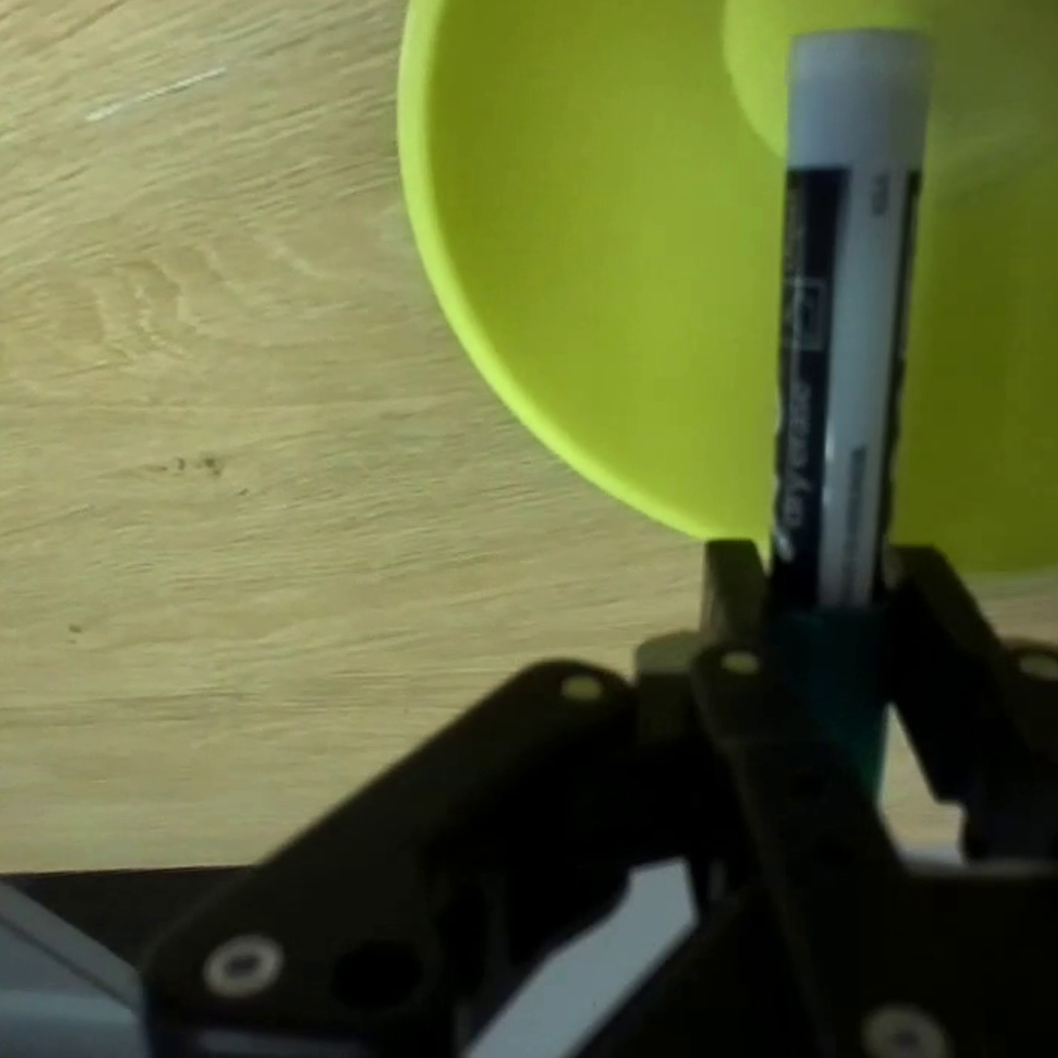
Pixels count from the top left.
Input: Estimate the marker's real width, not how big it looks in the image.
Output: 1.6 cm.
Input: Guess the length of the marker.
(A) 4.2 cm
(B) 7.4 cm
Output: B
